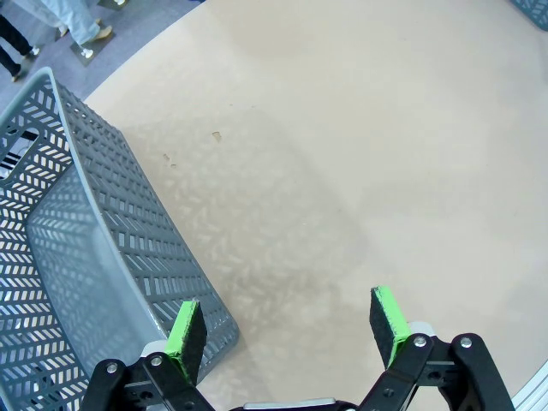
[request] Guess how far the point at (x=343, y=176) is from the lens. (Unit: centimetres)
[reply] 27.3 cm
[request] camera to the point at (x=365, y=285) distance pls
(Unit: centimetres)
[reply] 25.3 cm
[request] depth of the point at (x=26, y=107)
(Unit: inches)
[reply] 8.9 in
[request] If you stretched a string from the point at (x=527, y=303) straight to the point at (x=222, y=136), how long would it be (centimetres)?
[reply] 35.0 cm
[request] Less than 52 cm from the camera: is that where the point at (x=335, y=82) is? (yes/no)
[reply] Yes
